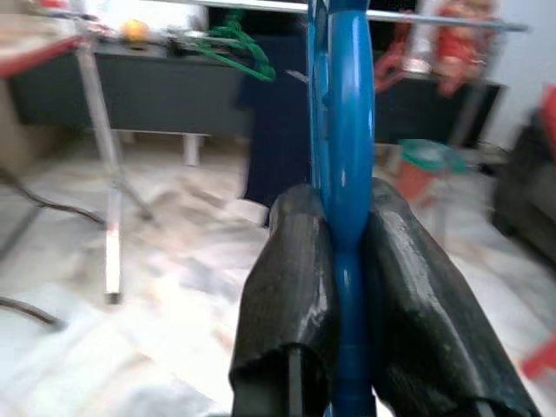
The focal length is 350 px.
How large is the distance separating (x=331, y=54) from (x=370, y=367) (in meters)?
0.062

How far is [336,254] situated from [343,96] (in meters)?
0.031

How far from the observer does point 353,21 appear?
7.1cm

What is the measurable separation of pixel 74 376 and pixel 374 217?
1.043m

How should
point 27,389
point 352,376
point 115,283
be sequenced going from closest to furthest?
point 352,376
point 27,389
point 115,283

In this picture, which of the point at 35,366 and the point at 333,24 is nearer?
the point at 333,24

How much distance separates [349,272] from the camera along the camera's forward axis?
2.75 inches

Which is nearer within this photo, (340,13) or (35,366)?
(340,13)

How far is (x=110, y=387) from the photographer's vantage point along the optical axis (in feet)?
2.799

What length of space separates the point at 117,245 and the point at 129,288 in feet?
0.495

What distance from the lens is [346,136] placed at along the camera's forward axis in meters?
0.070

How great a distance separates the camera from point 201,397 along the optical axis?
852 millimetres

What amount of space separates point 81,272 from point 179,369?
0.513m

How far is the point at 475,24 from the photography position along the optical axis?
3.043ft

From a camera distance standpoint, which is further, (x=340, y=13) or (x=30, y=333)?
(x=30, y=333)

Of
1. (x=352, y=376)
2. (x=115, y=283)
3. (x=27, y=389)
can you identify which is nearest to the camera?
(x=352, y=376)

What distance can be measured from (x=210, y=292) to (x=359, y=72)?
3.701 feet

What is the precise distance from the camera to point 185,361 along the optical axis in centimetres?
92.2

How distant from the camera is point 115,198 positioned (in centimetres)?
107.1

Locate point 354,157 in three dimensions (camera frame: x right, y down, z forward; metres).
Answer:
(0.015, -0.009, 0.070)

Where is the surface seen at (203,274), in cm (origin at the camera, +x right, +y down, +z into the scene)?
(-25.2, 23.6, 119.1)

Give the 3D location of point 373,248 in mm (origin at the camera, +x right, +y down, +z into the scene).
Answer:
(18, 8, 65)

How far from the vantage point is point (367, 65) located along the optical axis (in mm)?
70
